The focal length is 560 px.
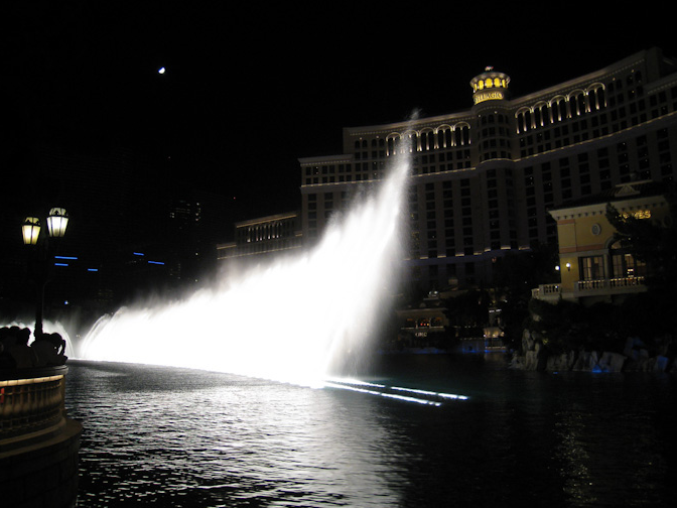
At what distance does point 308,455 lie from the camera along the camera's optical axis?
11.6 meters

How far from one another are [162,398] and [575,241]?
2924cm

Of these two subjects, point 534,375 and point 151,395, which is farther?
point 534,375

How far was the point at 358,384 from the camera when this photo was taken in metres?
27.6

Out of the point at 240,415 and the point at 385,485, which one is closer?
the point at 385,485

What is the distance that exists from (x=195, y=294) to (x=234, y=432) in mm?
56542

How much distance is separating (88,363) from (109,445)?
46248 millimetres

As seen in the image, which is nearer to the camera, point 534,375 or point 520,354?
point 534,375

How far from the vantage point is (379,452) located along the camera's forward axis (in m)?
11.8

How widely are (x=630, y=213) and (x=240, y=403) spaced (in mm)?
29021

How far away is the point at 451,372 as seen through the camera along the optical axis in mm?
38114

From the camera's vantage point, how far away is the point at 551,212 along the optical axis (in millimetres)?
40107

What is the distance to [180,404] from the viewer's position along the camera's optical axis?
20445mm

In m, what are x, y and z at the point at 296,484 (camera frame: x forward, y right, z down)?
(9.42, -0.69, 3.83)

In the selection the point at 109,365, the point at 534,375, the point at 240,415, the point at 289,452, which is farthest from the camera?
the point at 109,365

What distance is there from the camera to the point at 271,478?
9854mm

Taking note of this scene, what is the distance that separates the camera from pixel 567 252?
38972 millimetres

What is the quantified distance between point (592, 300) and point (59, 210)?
32.7 metres

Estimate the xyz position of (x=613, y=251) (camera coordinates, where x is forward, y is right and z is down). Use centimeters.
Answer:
(3737, 1818, -16)

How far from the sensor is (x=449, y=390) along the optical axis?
24790 millimetres

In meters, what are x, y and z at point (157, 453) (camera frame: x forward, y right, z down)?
(12.20, -3.89, 4.28)

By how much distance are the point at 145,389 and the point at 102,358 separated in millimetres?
47247

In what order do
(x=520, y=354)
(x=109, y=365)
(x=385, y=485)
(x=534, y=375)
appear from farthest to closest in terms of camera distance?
(x=109, y=365) → (x=520, y=354) → (x=534, y=375) → (x=385, y=485)
